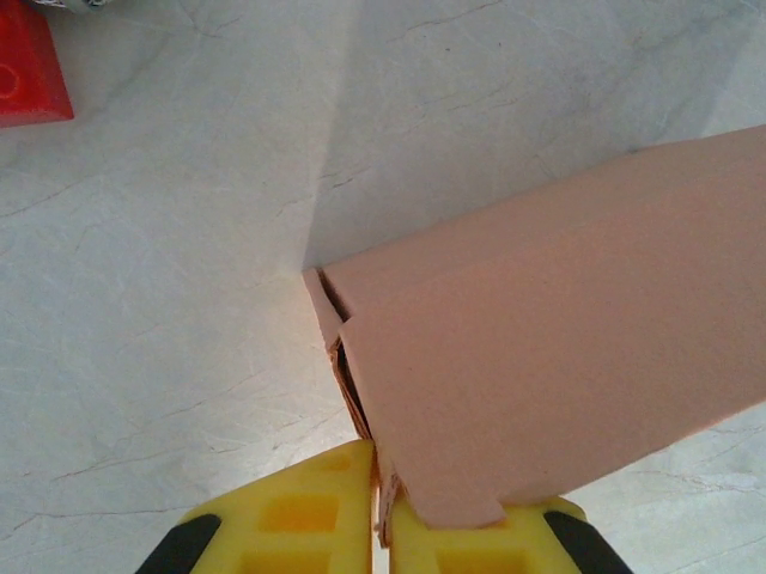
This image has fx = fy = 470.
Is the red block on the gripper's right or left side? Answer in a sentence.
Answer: For the red block, it's left.
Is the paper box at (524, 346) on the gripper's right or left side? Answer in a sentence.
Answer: For the paper box, it's right.
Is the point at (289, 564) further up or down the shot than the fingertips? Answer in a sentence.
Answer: The point at (289, 564) is further down in the shot.
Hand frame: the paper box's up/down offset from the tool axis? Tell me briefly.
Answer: Looks like 0.031 m up.
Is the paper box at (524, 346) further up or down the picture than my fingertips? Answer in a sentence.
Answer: In the picture, the paper box at (524, 346) appears further up.
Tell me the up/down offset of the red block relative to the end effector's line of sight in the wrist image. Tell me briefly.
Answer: Estimate: 0.065 m up.
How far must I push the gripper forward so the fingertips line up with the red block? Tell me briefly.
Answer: Approx. 0.082 m.
